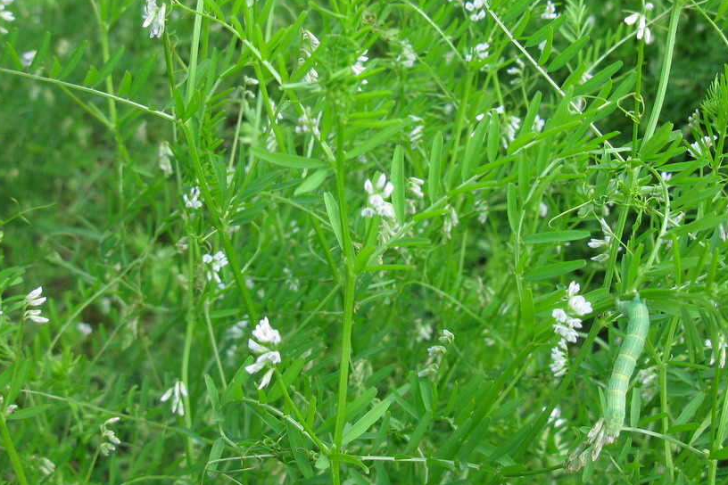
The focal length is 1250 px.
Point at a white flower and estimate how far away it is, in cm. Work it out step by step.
Position in the image: (264, 350)
Edges: (262, 389), (266, 317)
Size in pixels = sqrt((266 - 262)^2 + (389 - 317)^2) = 72 px
Physical size: about 1.2 cm
Distance from the camera = focal length * physical size / size in pixels = 1250 * 1.2 / 72 = 20.8 cm
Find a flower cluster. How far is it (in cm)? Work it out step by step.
Position in the image: (567, 325)
Edges: (555, 374), (578, 284)
Size in pixels = sqrt((578 - 555)^2 + (374 - 284)^2) = 93 px
Physical size: about 1.6 cm
Distance from the camera = focal length * physical size / size in pixels = 1250 * 1.6 / 93 = 21.5 cm
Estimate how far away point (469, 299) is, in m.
0.278
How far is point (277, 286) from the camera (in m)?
0.272
